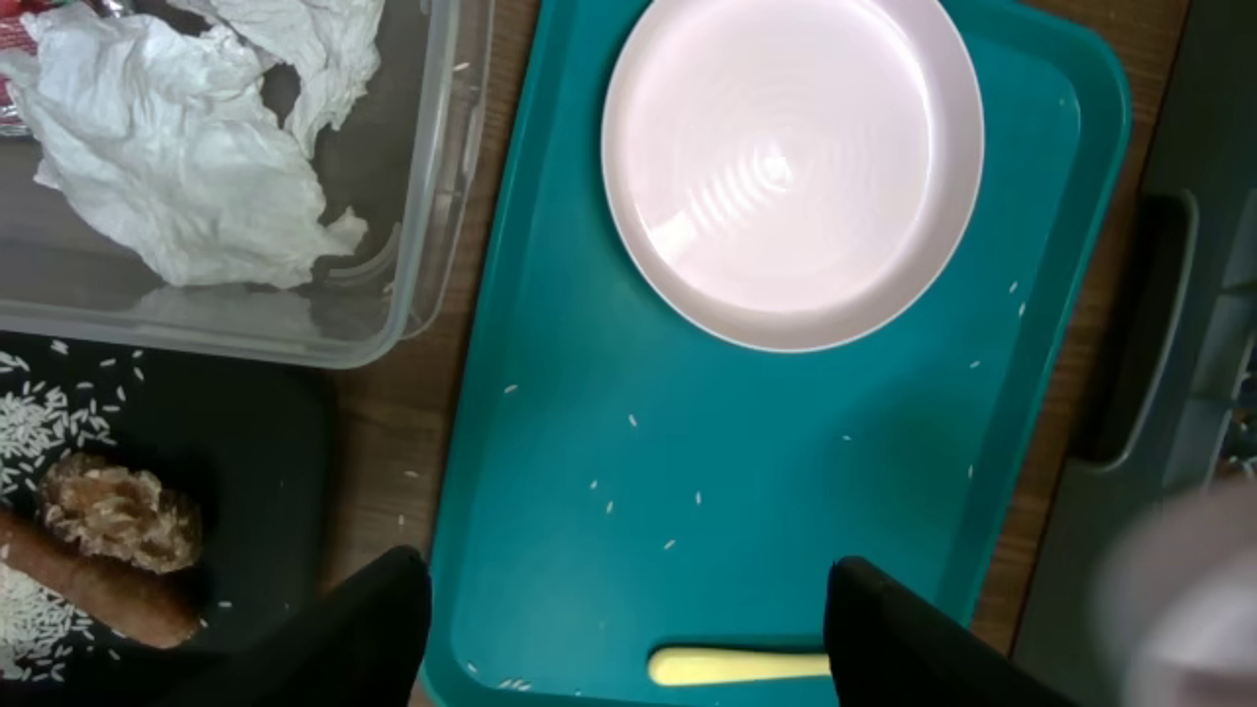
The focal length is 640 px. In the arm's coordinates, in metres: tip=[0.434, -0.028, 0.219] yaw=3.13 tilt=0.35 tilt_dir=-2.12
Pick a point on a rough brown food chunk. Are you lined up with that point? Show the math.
Rough brown food chunk: at (128, 519)
Where the gripper would land: (544, 353)
Offset right in the picture ≈ -0.179 m
Offset up in the picture ≈ -0.066 m
Picture right, in the arm's axes = (cos(yaw), sin(yaw)) = (cos(3.13), sin(3.13)) = (-1.000, 0.012)
Picture up, in the arm's axes = (-sin(yaw), cos(yaw)) = (-0.012, -1.000)
Move = offset right × picture right + offset up × picture up = -0.179 × (-1.000, 0.012) + (-0.066) × (-0.012, -1.000) = (0.180, 0.064) m
Goal = tip + move = (0.434, -0.028) + (0.180, 0.064) = (0.614, 0.036) m
Length of the move = √(0.180² + 0.064²) = 0.191 m
Lined up (within 0.02 m)? 0.191 ≥ 0.02, so no
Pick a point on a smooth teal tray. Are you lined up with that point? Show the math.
Smooth teal tray: at (564, 590)
Where the gripper would land: (544, 353)
Offset right in the picture ≈ 0.008 m
Offset up in the picture ≈ -0.126 m
Picture right, in the arm's axes = (cos(yaw), sin(yaw)) = (cos(3.13), sin(3.13)) = (-1.000, 0.012)
Picture up, in the arm's axes = (-sin(yaw), cos(yaw)) = (-0.012, -1.000)
Move = offset right × picture right + offset up × picture up = 0.008 × (-1.000, 0.012) + (-0.126) × (-0.012, -1.000) = (-0.006, 0.126) m
Goal = tip + move = (0.434, -0.028) + (-0.006, 0.126) = (0.428, 0.098) m
Length of the move = √((-0.006)² + 0.126²) = 0.126 m
Lined up (within 0.02 m)? 0.126 ≥ 0.02, so no
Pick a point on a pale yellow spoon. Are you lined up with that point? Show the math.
Pale yellow spoon: at (682, 666)
Where the gripper would land: (544, 353)
Offset right in the picture ≈ 0.071 m
Offset up in the picture ≈ -0.172 m
Picture right, in the arm's axes = (cos(yaw), sin(yaw)) = (cos(3.13), sin(3.13)) = (-1.000, 0.012)
Picture up, in the arm's axes = (-sin(yaw), cos(yaw)) = (-0.012, -1.000)
Move = offset right × picture right + offset up × picture up = 0.071 × (-1.000, 0.012) + (-0.172) × (-0.012, -1.000) = (-0.069, 0.173) m
Goal = tip + move = (0.434, -0.028) + (-0.069, 0.173) = (0.365, 0.145) m
Length of the move = √((-0.069)² + 0.173²) = 0.186 m
Lined up (within 0.02 m)? 0.186 ≥ 0.02, so no
